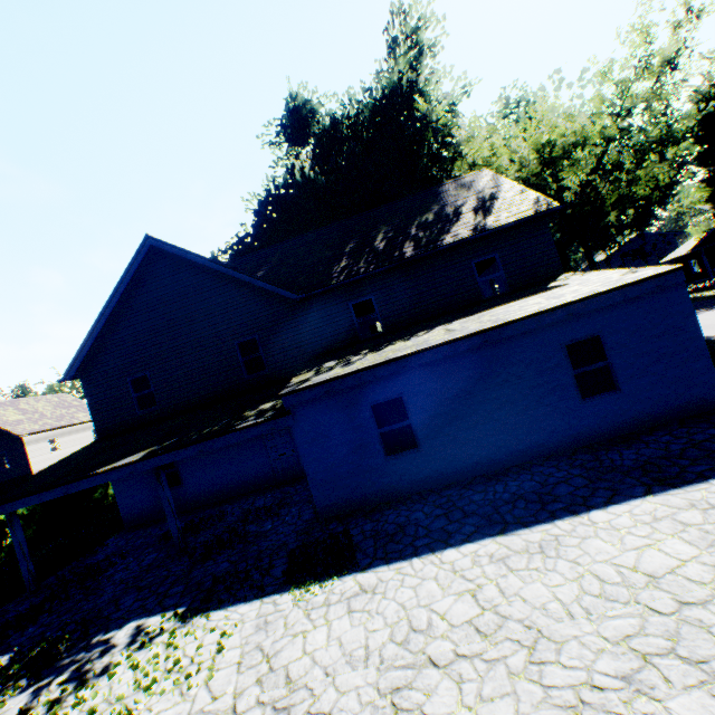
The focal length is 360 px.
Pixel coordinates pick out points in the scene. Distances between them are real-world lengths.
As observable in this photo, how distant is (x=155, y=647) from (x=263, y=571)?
2107mm

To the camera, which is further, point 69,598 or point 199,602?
point 69,598

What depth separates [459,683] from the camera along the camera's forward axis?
3787 millimetres

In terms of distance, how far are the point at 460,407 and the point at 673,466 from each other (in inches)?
161

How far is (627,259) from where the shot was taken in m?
60.8

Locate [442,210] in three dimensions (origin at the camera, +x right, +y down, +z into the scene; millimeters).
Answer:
(3881, -6671, 16234)

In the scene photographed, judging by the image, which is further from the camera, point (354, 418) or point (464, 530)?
point (354, 418)

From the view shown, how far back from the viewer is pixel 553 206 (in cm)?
1331

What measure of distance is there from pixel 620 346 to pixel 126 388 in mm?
17587

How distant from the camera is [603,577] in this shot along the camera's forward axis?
4566mm

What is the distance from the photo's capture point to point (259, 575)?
7.45 metres

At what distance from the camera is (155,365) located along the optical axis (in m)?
15.1

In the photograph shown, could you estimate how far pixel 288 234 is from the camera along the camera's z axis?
96.0 feet

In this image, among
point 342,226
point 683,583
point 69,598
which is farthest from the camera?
point 342,226

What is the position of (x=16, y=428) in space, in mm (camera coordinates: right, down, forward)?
(-31177, 6480, 32656)

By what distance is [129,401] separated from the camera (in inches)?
601

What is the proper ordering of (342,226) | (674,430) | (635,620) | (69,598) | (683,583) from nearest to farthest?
1. (635,620)
2. (683,583)
3. (674,430)
4. (69,598)
5. (342,226)

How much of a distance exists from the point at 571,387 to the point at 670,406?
7.52 ft

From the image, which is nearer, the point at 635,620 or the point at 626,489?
the point at 635,620

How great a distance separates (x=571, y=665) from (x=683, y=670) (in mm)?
912

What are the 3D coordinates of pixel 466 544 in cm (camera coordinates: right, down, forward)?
(189, 325, 621)

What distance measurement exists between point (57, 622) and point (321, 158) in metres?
33.4

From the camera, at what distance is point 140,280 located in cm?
1520
